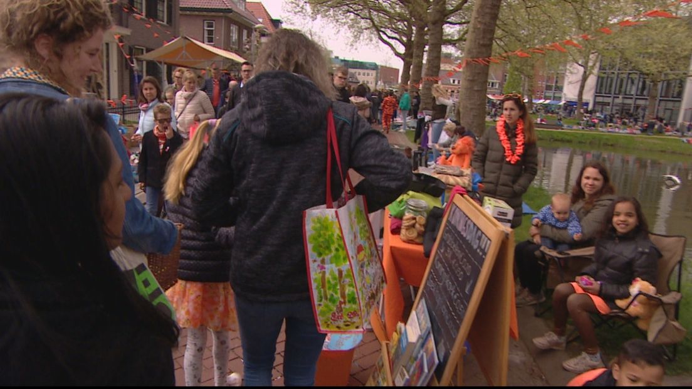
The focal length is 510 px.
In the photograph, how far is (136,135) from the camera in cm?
781

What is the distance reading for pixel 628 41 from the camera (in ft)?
99.7

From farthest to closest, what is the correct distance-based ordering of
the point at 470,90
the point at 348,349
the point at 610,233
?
the point at 470,90, the point at 610,233, the point at 348,349

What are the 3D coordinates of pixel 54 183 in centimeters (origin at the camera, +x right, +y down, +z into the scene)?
(-56, -2, 98)

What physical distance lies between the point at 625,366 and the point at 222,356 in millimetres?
2023

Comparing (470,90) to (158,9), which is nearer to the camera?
(470,90)

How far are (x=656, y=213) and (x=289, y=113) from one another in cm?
1018

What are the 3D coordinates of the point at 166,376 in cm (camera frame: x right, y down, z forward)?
(-41, 41, 116)

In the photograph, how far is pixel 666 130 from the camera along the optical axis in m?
40.3

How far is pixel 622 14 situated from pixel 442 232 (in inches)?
771

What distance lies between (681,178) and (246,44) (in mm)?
34181

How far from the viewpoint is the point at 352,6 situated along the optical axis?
27.2 metres

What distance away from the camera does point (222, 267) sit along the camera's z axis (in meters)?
2.62

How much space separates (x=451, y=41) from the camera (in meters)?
28.9

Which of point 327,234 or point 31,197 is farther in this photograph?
point 327,234

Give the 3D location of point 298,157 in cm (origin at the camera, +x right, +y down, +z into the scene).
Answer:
(-18, -14, 191)

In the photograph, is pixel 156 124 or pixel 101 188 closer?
pixel 101 188

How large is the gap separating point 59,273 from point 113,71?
2459cm

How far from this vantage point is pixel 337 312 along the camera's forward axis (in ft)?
6.58

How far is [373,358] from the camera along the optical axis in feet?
11.6

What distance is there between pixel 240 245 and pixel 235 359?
1.64 meters

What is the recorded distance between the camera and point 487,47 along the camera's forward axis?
341 inches

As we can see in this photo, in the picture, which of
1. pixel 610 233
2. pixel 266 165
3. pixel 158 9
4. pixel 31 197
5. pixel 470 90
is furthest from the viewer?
pixel 158 9
